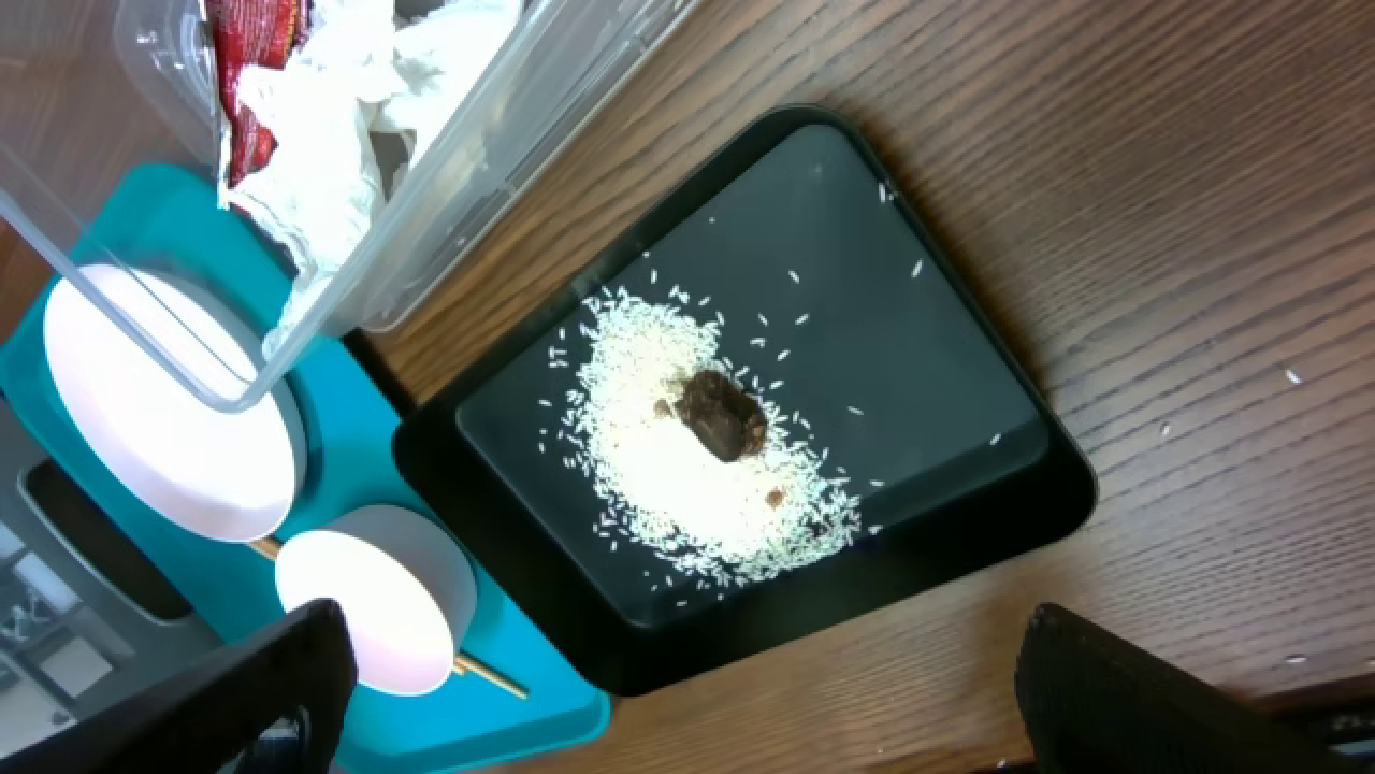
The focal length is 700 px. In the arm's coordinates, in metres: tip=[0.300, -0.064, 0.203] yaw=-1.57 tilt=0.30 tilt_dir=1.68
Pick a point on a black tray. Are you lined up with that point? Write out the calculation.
Black tray: at (785, 207)
Going straight down, the gripper lands at: (840, 249)
Offset right in the picture ≈ -0.022 m
Offset up in the picture ≈ 0.015 m
Picture right, in the arm's axes = (cos(yaw), sin(yaw)) = (cos(-1.57), sin(-1.57)) = (0.001, -1.000)
Picture up, in the arm's axes = (-sin(yaw), cos(yaw)) = (1.000, 0.001)
Move = offset right * picture right + offset up * picture up = -0.022 * (0.001, -1.000) + 0.015 * (1.000, 0.001) = (0.015, 0.022) m
Goal = tip + move = (0.300, -0.064) + (0.015, 0.022) = (0.315, -0.042) m
Distance to move = sqrt(0.015^2 + 0.022^2) = 0.027 m
Lined up (within 0.02 m)? 0.027 >= 0.02, so no
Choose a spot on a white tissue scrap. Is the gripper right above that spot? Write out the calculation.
White tissue scrap: at (452, 44)
Going straight down, the gripper lands at: (840, 249)
Offset right in the picture ≈ -0.148 m
Offset up in the picture ≈ 0.072 m
Picture right, in the arm's axes = (cos(yaw), sin(yaw)) = (cos(-1.57), sin(-1.57)) = (0.001, -1.000)
Picture up, in the arm's axes = (-sin(yaw), cos(yaw)) = (1.000, 0.001)
Move = offset right * picture right + offset up * picture up = -0.148 * (0.001, -1.000) + 0.072 * (1.000, 0.001) = (0.072, 0.148) m
Goal = tip + move = (0.300, -0.064) + (0.072, 0.148) = (0.372, 0.084) m
Distance to move = sqrt(0.072^2 + 0.148^2) = 0.165 m
Lined up (within 0.02 m)? 0.165 >= 0.02, so no
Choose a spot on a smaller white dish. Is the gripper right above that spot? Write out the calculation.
Smaller white dish: at (379, 562)
Going straight down, the gripper lands at: (840, 249)
Offset right in the picture ≈ -0.219 m
Offset up in the picture ≈ -0.177 m
Picture right, in the arm's axes = (cos(yaw), sin(yaw)) = (cos(-1.57), sin(-1.57)) = (0.001, -1.000)
Picture up, in the arm's axes = (-sin(yaw), cos(yaw)) = (1.000, 0.001)
Move = offset right * picture right + offset up * picture up = -0.219 * (0.001, -1.000) + (-0.177) * (1.000, 0.001) = (-0.177, 0.219) m
Goal = tip + move = (0.300, -0.064) + (-0.177, 0.219) = (0.123, 0.155) m
Distance to move = sqrt((-0.177)^2 + 0.219^2) = 0.282 m
Lined up (within 0.02 m)? 0.282 >= 0.02, so no
